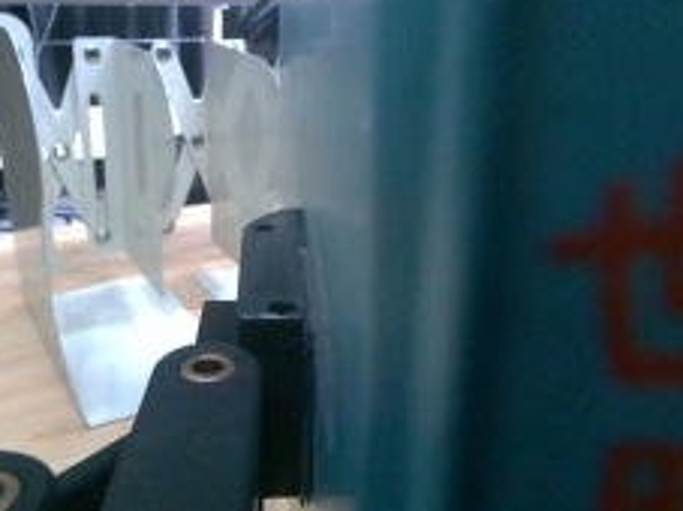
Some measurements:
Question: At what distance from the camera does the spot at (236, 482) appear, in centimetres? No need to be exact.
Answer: ~6 cm

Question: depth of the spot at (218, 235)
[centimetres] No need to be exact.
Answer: ~44 cm

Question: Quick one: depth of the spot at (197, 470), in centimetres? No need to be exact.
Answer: ~6 cm

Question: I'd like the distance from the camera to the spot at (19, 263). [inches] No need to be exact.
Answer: ~14 in

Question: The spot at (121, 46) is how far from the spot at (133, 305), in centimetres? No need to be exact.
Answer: ~16 cm

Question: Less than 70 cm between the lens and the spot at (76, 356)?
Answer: Yes

